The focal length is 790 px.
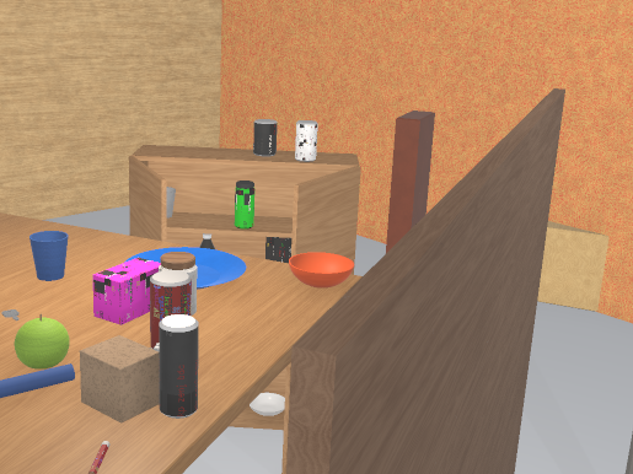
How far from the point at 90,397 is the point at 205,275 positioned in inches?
21.70

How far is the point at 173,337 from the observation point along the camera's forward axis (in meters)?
1.035

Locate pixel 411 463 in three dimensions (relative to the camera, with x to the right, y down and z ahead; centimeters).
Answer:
(6.2, 15.1, 53.6)

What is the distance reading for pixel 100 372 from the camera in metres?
1.057

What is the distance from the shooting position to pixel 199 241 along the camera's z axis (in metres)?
2.713

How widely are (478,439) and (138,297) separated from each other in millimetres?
693

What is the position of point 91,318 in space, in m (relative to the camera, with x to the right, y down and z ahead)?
(-0.397, 0.145, 1.378)

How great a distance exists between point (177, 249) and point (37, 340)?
1.907 feet

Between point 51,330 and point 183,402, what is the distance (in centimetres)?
25.1

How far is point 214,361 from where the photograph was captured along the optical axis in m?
1.246

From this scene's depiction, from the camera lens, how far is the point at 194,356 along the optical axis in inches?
41.71

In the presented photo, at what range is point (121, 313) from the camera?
1.351 m

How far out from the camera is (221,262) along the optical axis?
5.471 ft

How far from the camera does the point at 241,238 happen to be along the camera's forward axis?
2.710 m

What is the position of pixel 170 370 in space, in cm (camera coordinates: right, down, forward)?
(-19.5, 17.8, 105.0)

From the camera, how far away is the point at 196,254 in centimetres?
169.8
